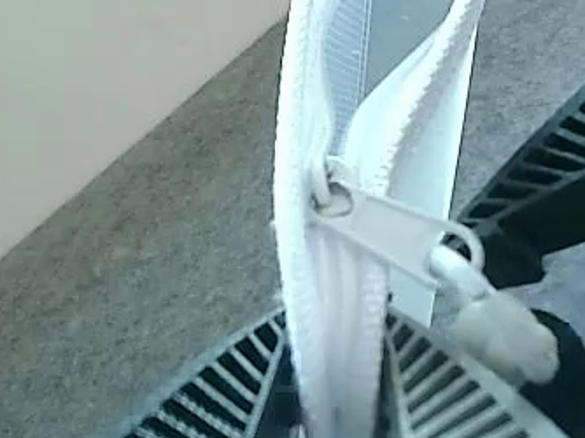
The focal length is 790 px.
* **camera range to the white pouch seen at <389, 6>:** 6.9 in
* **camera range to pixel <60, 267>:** 22.2 in
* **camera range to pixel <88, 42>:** 23.4 in
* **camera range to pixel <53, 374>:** 18.9 in
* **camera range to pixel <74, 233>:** 23.1 in
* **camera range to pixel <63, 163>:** 24.1 in
